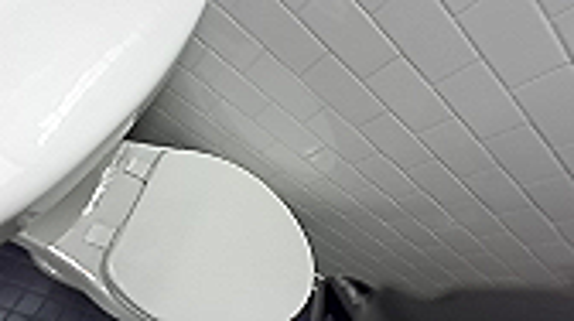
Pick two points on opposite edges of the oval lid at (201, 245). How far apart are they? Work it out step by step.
Actual span ≈ 40.9 cm
Edge pixels: (133, 208), (301, 299)
Apparent span = √((301 - 133)² + (299 - 208)²) = 191 px
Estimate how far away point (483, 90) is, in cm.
48.3
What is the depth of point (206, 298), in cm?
56.5
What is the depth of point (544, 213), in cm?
65.7
